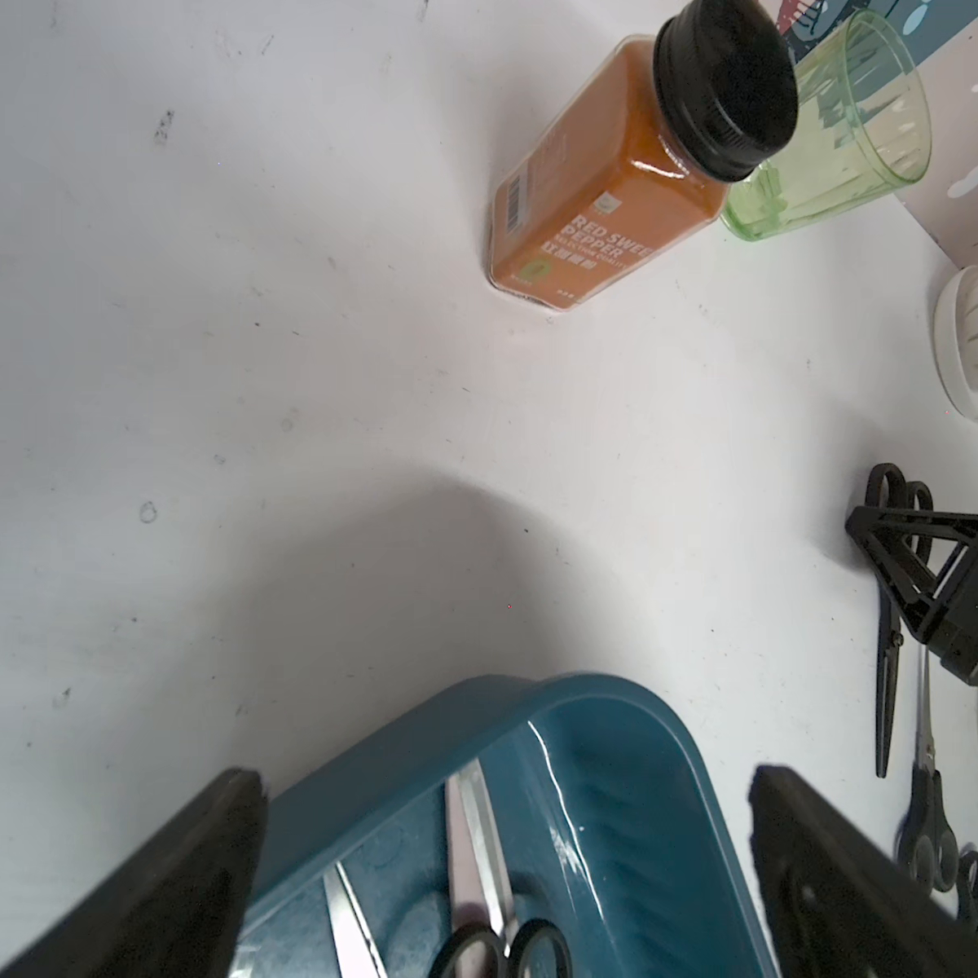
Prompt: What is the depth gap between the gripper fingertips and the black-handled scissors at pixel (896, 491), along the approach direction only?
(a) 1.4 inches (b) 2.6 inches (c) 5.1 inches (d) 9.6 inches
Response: d

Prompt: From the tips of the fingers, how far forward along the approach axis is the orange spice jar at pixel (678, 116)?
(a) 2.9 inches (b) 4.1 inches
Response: b

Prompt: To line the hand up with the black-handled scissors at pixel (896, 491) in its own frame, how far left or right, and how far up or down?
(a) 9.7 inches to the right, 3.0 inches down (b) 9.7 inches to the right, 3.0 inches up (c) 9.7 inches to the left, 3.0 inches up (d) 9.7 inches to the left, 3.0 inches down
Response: a

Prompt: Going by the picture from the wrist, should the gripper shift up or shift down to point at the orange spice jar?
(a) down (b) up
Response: b

